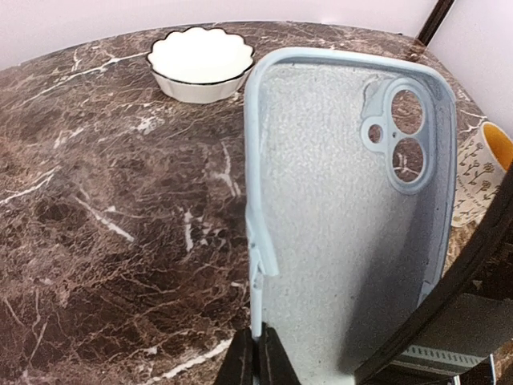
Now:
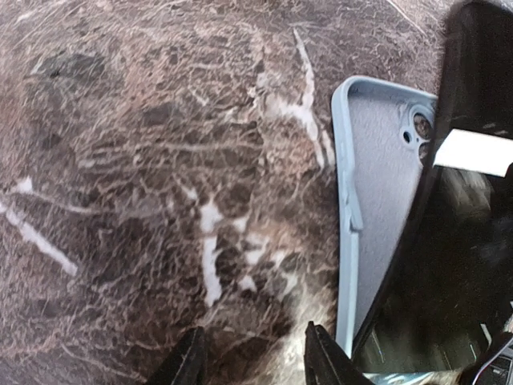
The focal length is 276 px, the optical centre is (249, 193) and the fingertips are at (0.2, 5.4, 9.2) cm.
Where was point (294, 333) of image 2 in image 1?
[227, 265]
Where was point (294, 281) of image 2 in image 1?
[224, 241]
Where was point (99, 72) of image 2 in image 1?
[142, 166]
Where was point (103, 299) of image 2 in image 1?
[143, 250]
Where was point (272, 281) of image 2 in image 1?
[214, 241]
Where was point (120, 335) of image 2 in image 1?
[149, 266]
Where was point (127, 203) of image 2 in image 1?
[156, 213]
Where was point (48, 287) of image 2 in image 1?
[119, 248]
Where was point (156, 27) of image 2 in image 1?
[164, 148]
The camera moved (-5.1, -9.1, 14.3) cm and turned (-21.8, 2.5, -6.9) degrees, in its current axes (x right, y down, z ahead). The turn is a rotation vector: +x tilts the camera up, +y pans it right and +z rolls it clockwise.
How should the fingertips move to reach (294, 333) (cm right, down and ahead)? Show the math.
Match in image 1: (227, 265)
Lens distortion: significant, but it mostly cancels in the depth
Without the rotation = (227, 265) rotated by (21.8, -2.5, 6.9) degrees = (213, 155)
Disparity in y = 155 - 333 = -178 px
Pixels from centre = 155 - 193 = -38 px
Depth = (focal length · move down - pixels from centre · move ahead) / disparity = (276 · (-9.1) - (-38) · 14.3) / (-178) = (-2511.6 - (-543.4)) / (-178) = -1968.2 / (-178) = 11.1 cm
Right of the camera ≈ 2.0 cm
Down from the camera ≈ 6.2 cm
From the fingertips = (right, down, depth) - fingertips = (2.0, 6.2, 11.1) - (0.2, 5.4, 9.2) = (1.8, 0.8, 1.9) cm
If I closed now, would that point be between the fingertips? maybe
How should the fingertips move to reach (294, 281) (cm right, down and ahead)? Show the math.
Match in image 1: (224, 241)
Lens distortion: small
Without the rotation = (224, 241) rotated by (21.8, -2.5, 6.9) degrees = (212, 131)
Disparity in y = 131 - 281 = -150 px
Pixels from centre = 131 - 193 = -62 px
Depth = (focal length · move down - pixels from centre · move ahead) / disparity = (276 · (-9.1) - (-62) · 14.3) / (-150) = (-2511.6 - (-886.6)) / (-150) = -1625 / (-150) = 10.8 cm
Right of the camera ≈ 1.8 cm
Down from the camera ≈ 3.6 cm
From the fingertips = (right, down, depth) - fingertips = (1.8, 3.6, 10.8) - (0.2, 5.4, 9.2) = (1.6, -1.8, 1.6) cm
If I closed now, would that point be between the fingertips? no
